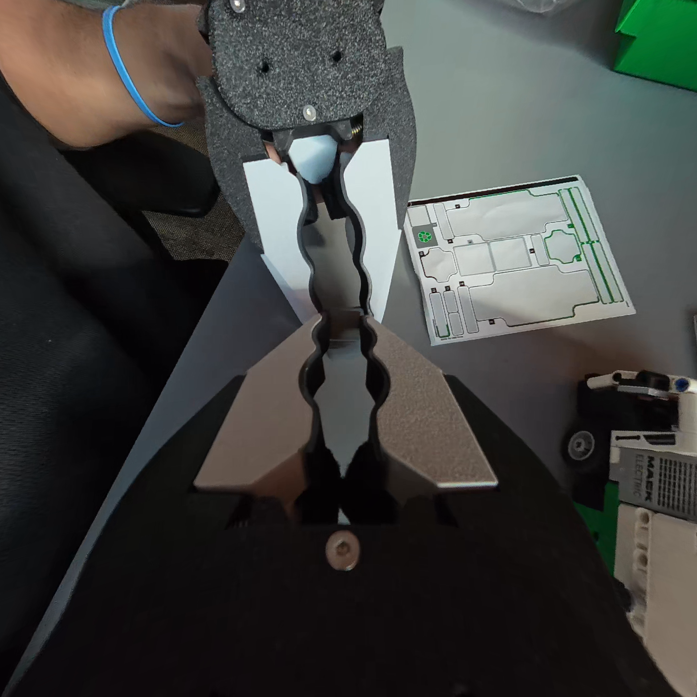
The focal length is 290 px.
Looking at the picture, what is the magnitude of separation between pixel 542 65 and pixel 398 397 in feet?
1.158

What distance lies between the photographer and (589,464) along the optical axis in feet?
0.517

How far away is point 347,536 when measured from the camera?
5.2 cm

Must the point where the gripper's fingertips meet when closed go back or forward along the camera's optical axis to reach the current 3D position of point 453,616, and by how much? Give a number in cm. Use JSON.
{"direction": "back", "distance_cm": 11.0}

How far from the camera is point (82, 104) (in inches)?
8.81

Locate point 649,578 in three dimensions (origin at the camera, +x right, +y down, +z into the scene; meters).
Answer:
(0.119, 0.091, 0.116)

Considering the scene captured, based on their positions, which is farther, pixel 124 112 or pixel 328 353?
pixel 124 112

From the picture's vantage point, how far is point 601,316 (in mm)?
202

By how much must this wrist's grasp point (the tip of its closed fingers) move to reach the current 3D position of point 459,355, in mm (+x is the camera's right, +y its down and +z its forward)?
(76, 20, 46)

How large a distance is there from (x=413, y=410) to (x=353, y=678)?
54 mm

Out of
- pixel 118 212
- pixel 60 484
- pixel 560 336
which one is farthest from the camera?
pixel 118 212

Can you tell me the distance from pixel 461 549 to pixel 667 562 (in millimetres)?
128

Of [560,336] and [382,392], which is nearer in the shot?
[382,392]

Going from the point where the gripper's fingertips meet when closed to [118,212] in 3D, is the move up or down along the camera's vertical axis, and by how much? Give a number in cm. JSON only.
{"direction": "up", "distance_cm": 12.8}

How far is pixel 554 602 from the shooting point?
0.044 metres

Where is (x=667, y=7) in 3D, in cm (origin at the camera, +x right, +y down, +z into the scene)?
(22.9, -24.4, 20.9)

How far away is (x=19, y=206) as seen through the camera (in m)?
0.156

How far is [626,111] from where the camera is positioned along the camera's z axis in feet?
0.802

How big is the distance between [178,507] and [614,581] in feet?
0.535

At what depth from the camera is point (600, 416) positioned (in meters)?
0.162

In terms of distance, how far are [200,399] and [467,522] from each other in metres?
0.184

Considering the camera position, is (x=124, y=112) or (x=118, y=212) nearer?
(x=124, y=112)

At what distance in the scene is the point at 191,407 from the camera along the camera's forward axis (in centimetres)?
19.3

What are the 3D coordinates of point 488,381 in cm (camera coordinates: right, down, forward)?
(9.2, 2.2, 19.4)

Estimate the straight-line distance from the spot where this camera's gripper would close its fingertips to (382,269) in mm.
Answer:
34

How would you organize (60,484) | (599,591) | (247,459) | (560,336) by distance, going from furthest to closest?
(560,336)
(60,484)
(247,459)
(599,591)

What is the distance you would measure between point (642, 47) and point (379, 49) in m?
0.274
